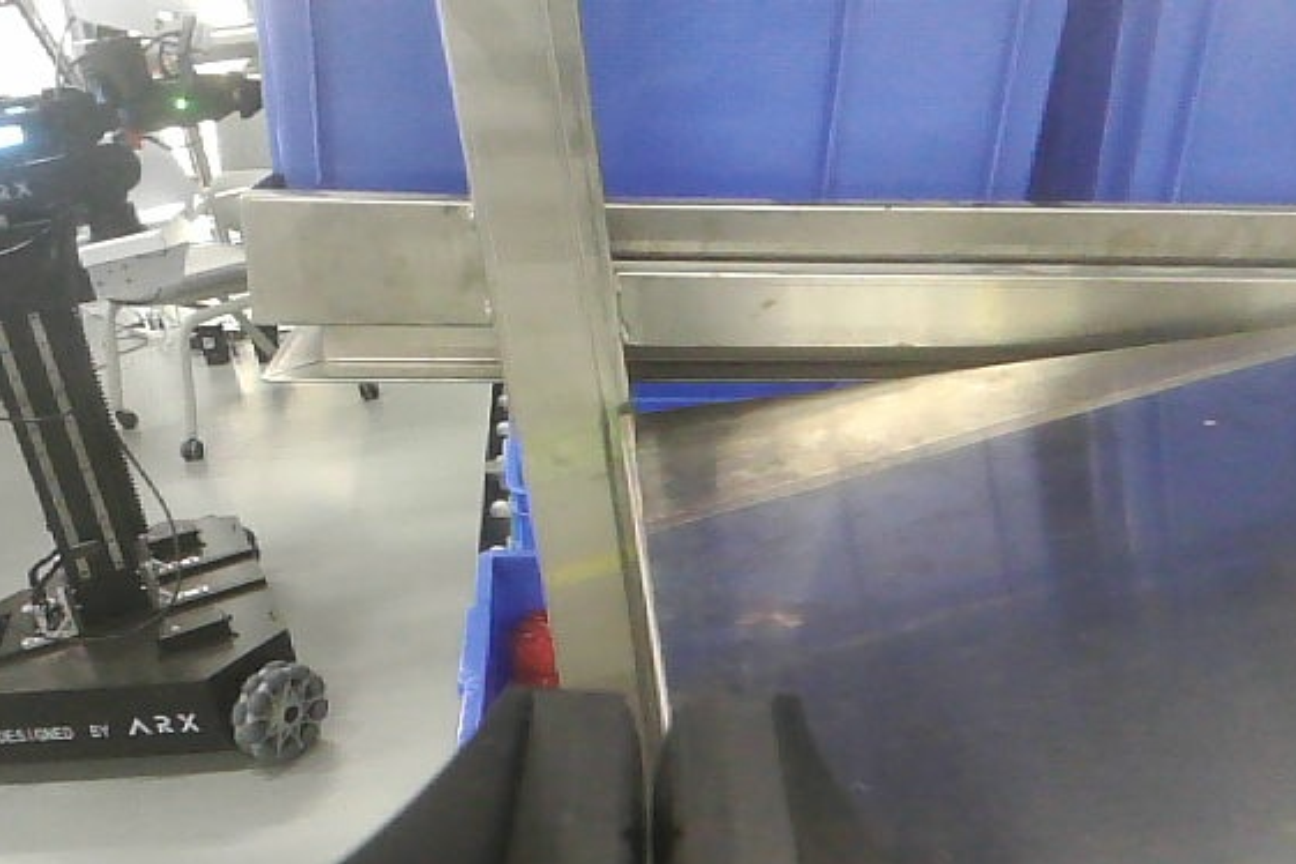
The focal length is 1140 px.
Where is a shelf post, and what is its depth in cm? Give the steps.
Pixel: (562, 396)
Edge pixels: (506, 383), (625, 366)
Apparent size = √((625 − 506)² + (383 − 366)²) = 120 px
Real size ≈ 6.0 cm
Depth = focal length × real size ÷ apparent size = 1140 × 6.0 ÷ 120 = 57.0 cm
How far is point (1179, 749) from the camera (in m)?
0.319
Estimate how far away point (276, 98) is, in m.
0.628
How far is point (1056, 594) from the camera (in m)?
0.394
